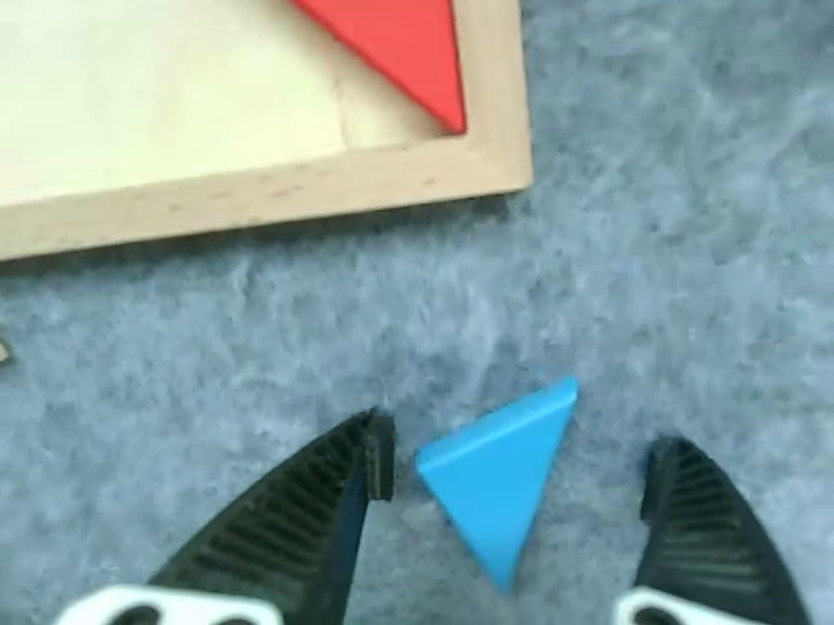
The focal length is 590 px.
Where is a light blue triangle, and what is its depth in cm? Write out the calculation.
Pixel: (502, 470)
Edges: (427, 445), (542, 485)
Apparent span = √((542 − 427)² + (485 − 445)²) = 122 px
Actual span ≈ 2.3 cm
Depth = focal length × actual span / apparent span = 590 × 2.3 / 122 = 11.1 cm
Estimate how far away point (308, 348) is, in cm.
11.4
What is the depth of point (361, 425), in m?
0.11
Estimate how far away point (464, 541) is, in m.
0.12
